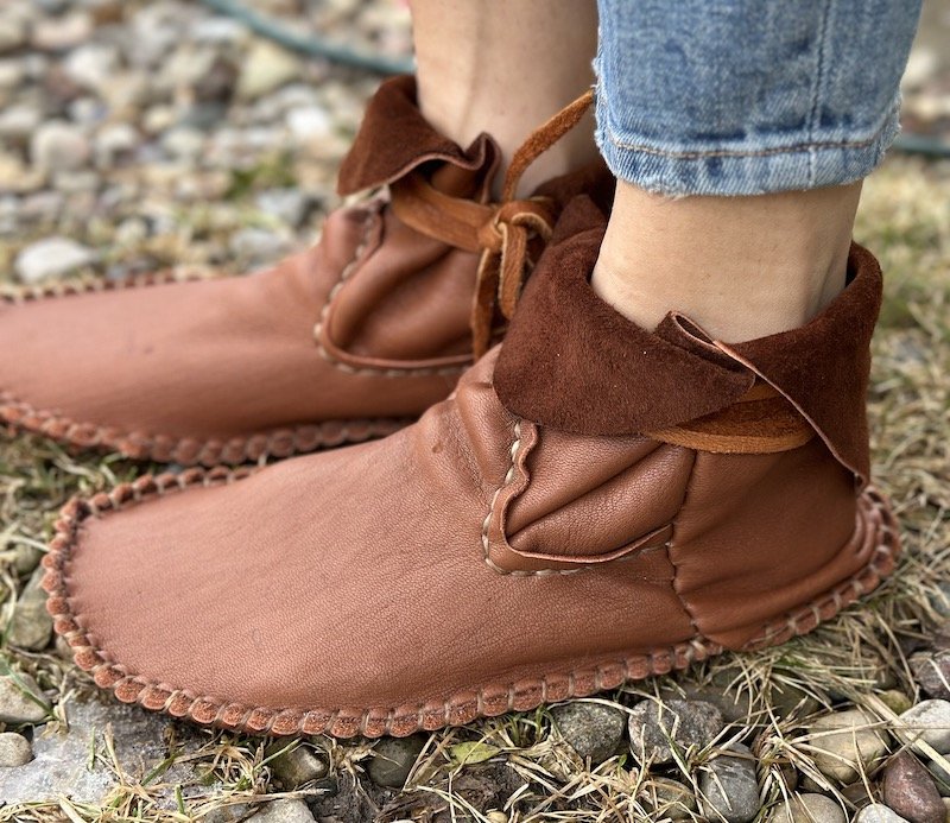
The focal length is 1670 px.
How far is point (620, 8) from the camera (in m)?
0.463
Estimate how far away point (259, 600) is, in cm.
56.8
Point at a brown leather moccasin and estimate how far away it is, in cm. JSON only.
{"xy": [501, 531], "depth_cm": 54.4}
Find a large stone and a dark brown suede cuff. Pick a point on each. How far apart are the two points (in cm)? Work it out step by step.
Large stone: pixel (671, 728), depth ≈ 57.1 cm
Dark brown suede cuff: pixel (676, 355), depth ≈ 50.8 cm
Difference in the image plane ≈ 12.6 cm
Depth difference = 57.1 - 50.8 = 6.3 cm
Straight-line distance = sqrt(difference in the image plane^2 + depth difference^2) = sqrt(12.6^2 + 6.3^2) = 14.1 cm
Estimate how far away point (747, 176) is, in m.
0.469
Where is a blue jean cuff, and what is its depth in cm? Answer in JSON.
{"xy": [746, 160], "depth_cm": 46.6}
